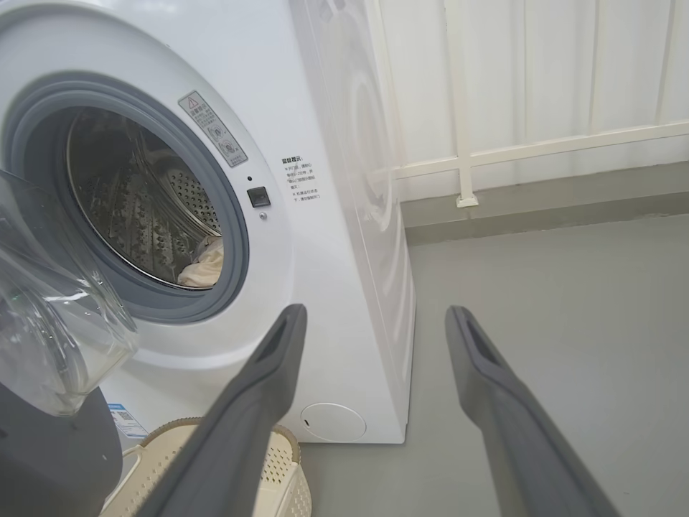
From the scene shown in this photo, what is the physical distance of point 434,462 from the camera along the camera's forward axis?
52.1cm

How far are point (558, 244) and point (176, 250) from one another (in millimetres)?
1013

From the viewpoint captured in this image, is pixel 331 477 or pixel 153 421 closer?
pixel 331 477

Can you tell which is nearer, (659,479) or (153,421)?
(659,479)

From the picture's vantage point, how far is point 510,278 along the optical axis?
91.3 centimetres

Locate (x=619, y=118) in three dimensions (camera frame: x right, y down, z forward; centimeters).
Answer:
(86.2, -44.2, 107.2)

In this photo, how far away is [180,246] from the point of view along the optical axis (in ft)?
2.631

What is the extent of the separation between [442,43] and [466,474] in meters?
1.157

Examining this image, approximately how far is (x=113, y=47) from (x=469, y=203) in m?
1.084

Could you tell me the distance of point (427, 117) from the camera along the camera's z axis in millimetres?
1202

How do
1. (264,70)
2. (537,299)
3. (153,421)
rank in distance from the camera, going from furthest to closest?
(537,299), (153,421), (264,70)

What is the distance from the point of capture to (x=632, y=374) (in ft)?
1.845

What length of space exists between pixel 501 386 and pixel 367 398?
0.465 meters

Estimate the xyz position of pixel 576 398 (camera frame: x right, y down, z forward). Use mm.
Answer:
(392, 236, 551)

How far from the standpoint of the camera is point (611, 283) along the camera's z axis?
787 mm

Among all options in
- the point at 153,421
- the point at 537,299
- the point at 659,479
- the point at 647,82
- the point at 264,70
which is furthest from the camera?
the point at 647,82

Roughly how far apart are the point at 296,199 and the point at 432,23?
1004 mm

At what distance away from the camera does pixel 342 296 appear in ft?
1.384

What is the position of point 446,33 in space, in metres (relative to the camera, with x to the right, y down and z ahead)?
(0.305, -0.676, 1.083)

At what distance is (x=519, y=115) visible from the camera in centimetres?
113.8

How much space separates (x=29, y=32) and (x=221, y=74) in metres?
0.211

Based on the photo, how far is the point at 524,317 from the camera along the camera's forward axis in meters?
0.767
